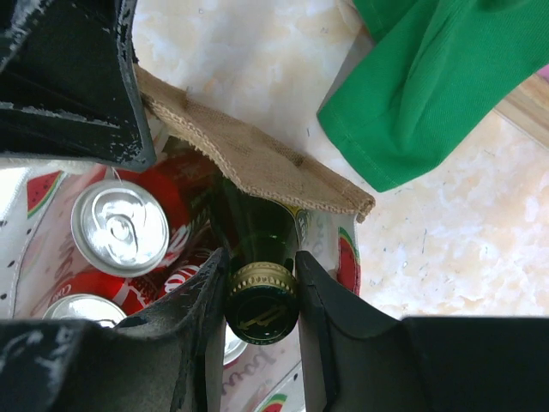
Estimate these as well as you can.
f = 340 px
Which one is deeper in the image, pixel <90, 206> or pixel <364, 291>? Pixel <364, 291>.
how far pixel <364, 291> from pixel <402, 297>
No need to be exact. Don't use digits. Forty millimetres.
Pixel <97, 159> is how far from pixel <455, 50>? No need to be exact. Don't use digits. Two hundred seventeen millimetres.
